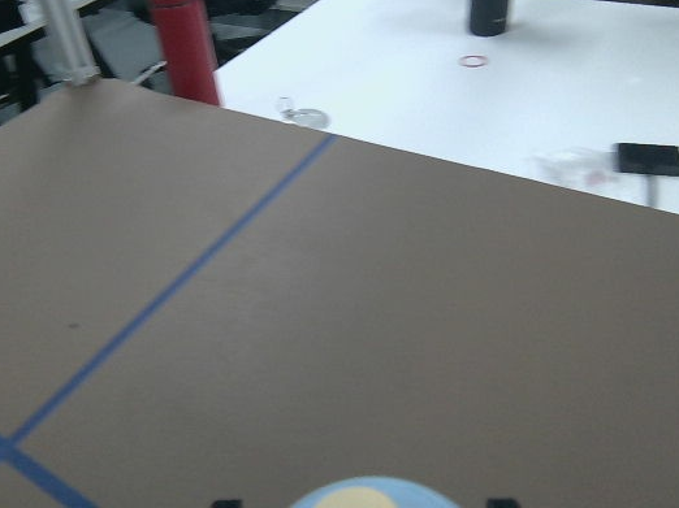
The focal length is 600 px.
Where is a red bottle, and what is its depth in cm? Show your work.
Location: (186, 35)
Edge pixels: (159, 43), (209, 32)
Size in the image = √((209 - 159)² + (43 - 32)²) = 51 px
Actual size ≈ 6.2 cm
Distance from the camera = focal length × actual size / size in the image = 600 × 6.2 / 51 = 72.9 cm
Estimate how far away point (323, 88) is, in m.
0.909
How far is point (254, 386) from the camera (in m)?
0.407
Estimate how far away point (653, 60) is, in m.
0.880
